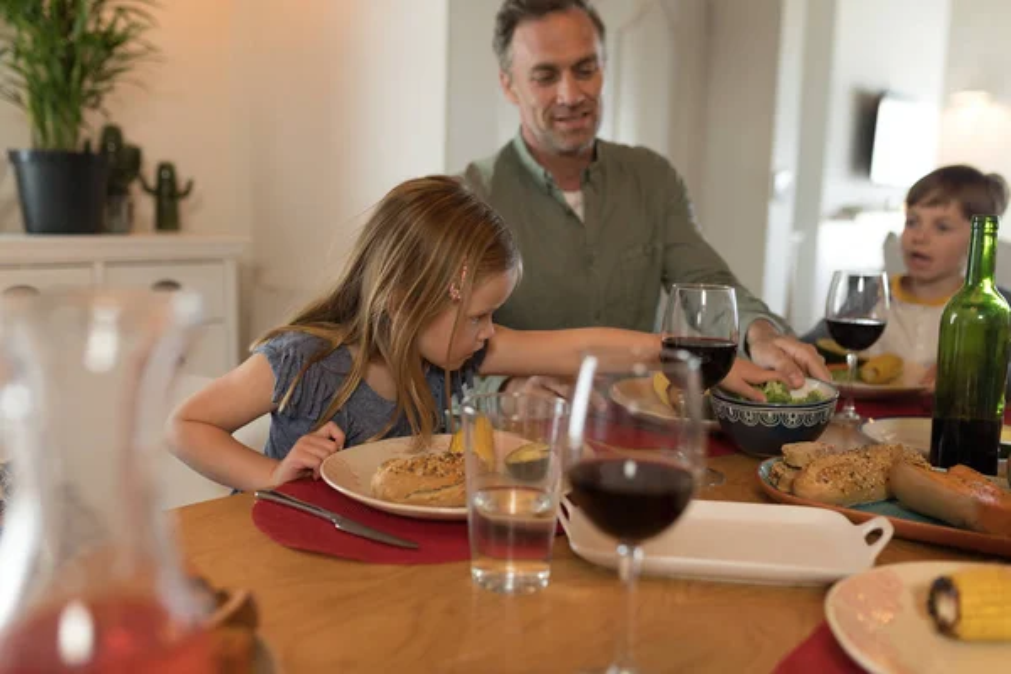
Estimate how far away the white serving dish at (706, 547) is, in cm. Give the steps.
Edge pixels: (561, 526), (886, 547)
True size ≈ 30.6 cm
Apparent size = sqrt((886 - 561)^2 + (547 - 526)^2) = 326 px
Focal length ≈ 880 px
Depth = focal length * true size / apparent size = 880 * 30.6 / 326 = 82.6 cm
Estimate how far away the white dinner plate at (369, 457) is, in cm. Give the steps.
Edge pixels: (321, 465), (466, 518)
True size ≈ 17.8 cm
Apparent size = sqrt((466 - 321)^2 + (518 - 465)^2) = 154 px
Depth = focal length * true size / apparent size = 880 * 17.8 / 154 = 101.7 cm
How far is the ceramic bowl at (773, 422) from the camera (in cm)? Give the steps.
Edge pixels: (711, 407), (838, 395)
True size ≈ 16.9 cm
Apparent size = sqrt((838 - 711)^2 + (407 - 395)^2) = 128 px
Depth = focal length * true size / apparent size = 880 * 16.9 / 128 = 116.2 cm
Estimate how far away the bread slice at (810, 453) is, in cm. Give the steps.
Edge pixels: (781, 456), (836, 451)
True size ≈ 6.4 cm
Apparent size = sqrt((836 - 781)^2 + (456 - 451)^2) = 55 px
Depth = focal length * true size / apparent size = 880 * 6.4 / 55 = 102.4 cm
